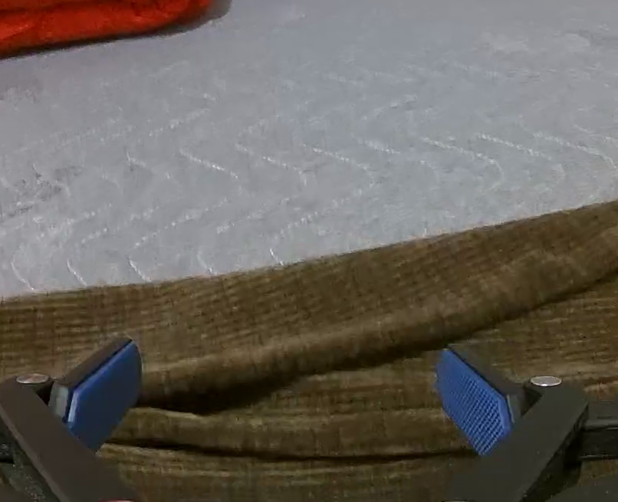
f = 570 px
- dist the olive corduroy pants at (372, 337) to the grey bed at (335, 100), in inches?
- 13.1 inches
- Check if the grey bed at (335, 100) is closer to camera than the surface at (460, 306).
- no
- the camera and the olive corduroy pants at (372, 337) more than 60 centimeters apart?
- no
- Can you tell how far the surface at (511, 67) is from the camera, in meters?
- 0.589 meters
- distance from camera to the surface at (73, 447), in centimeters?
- 7.4 centimeters
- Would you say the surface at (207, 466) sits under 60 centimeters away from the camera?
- yes
